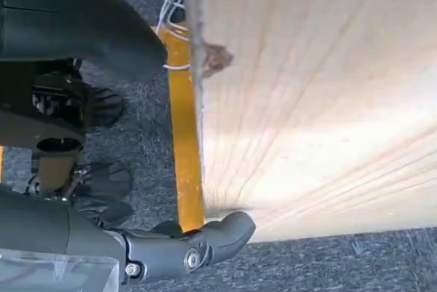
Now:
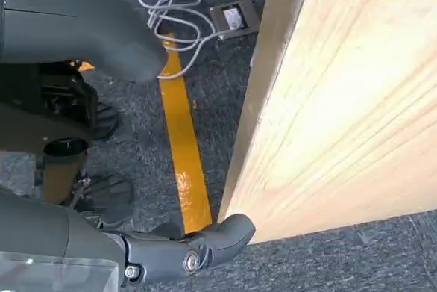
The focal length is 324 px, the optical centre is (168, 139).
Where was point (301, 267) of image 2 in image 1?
[291, 271]
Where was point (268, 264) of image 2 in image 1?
[258, 265]
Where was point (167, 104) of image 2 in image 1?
[173, 95]
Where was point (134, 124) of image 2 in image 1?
[139, 113]
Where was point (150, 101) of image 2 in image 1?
[156, 90]
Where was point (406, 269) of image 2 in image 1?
[396, 283]
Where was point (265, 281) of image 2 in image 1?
[253, 281]
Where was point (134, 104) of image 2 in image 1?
[141, 93]
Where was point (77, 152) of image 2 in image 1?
[72, 148]
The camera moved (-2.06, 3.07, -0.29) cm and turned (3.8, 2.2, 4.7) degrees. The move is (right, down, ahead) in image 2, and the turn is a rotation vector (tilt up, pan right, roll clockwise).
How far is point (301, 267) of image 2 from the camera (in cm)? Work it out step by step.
Match in image 1: (291, 271)
Lens distortion: small
Without the rotation = (291, 271) rotated by (-3.8, -2.2, -4.7) degrees = (292, 284)
Shift in y = 284 - 267 = 17 px
Pixels from centre = 284 - 139 = 145 px
Depth = (focal length * move down - pixels from centre * move ahead) / shift = (324 * 3.07 - 145 * (-0.29)) / 17 = (994.68 - (-42.05)) / 17 = 1036.73 / 17 = 61.0 cm
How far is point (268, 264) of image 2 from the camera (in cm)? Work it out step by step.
Match in image 1: (258, 265)
Lens distortion: small
Without the rotation = (258, 265) rotated by (-3.8, -2.2, -4.7) degrees = (258, 281)
Shift in y = 281 - 264 = 17 px
Pixels from centre = 281 - 139 = 142 px
Depth = (focal length * move down - pixels from centre * move ahead) / shift = (324 * 3.07 - 142 * (-0.29)) / 17 = (994.68 - (-41.18)) / 17 = 1035.86 / 17 = 60.9 cm
